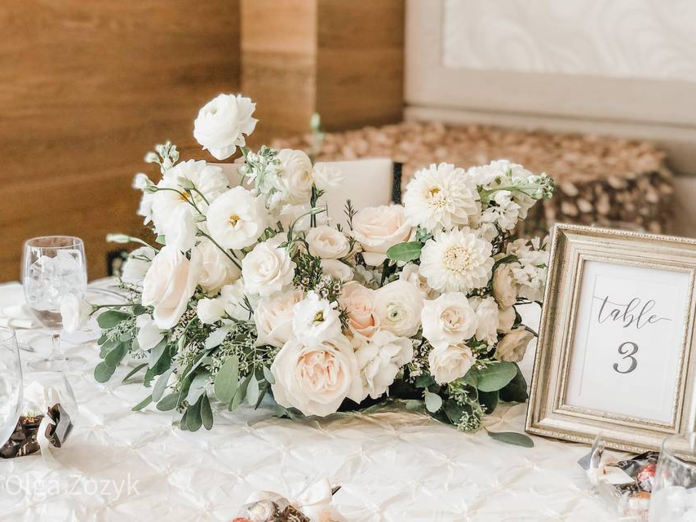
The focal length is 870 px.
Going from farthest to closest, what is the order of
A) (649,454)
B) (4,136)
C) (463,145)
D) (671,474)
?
(463,145) → (4,136) → (649,454) → (671,474)

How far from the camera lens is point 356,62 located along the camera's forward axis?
12.1 ft

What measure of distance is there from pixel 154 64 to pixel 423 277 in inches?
99.7

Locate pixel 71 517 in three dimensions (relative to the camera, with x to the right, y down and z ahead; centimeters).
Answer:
(-28, 26, 89)

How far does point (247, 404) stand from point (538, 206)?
194 cm

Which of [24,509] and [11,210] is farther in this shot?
[11,210]

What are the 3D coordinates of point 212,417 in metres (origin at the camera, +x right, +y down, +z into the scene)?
(-0.17, 0.20, 1.09)

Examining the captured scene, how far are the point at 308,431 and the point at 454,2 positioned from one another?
3.00 meters

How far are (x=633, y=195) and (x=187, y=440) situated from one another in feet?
7.78

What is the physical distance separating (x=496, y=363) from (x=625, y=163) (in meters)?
2.29

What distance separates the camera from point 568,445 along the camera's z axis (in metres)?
1.07

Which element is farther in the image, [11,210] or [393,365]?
[11,210]

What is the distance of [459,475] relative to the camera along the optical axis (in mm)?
997

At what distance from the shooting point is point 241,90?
12.6ft

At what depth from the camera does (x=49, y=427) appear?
1.00m

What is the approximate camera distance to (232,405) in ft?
3.56

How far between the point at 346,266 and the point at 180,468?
1.08 feet

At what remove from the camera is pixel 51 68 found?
299 centimetres

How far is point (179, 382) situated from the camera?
3.70 ft

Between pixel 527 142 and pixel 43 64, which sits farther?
pixel 527 142

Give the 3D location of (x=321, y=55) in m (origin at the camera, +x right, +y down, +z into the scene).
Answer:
(-0.11, -0.83, 3.53)

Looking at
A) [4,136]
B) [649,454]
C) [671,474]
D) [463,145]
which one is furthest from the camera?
[463,145]

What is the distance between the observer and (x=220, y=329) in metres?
1.11
